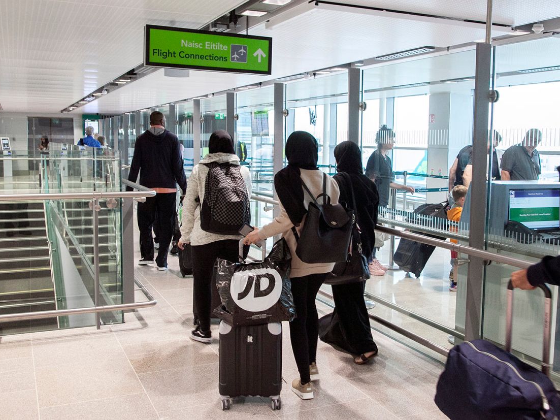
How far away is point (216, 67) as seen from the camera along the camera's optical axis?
15.6ft

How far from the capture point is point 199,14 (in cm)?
468

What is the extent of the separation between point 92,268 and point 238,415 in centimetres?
254

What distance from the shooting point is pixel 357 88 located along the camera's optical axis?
5.11 meters

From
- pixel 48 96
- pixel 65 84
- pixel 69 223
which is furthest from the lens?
pixel 48 96

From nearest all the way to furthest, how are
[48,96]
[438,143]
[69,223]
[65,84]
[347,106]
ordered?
[438,143]
[347,106]
[69,223]
[65,84]
[48,96]

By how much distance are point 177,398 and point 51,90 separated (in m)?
10.4

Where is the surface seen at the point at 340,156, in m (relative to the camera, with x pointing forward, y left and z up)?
(3.74, -0.38, 0.33)

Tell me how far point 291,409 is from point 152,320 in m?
2.05

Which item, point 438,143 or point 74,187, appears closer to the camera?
point 438,143

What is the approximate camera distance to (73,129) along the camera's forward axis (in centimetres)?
2862

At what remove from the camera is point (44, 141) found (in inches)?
840

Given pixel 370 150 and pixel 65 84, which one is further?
pixel 65 84

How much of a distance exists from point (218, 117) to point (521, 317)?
7.99 m

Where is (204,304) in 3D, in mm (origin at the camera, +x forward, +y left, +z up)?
(4255, 531, -665)

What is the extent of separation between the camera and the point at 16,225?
752 centimetres

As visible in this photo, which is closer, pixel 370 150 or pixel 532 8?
pixel 532 8

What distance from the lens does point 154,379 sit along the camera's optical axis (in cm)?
368

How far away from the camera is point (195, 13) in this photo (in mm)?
4657

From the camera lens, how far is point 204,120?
11.4 meters

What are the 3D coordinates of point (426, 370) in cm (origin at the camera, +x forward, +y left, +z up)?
(383, -94, -103)

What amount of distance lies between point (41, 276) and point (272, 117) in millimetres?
4755

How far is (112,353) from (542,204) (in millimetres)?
2933
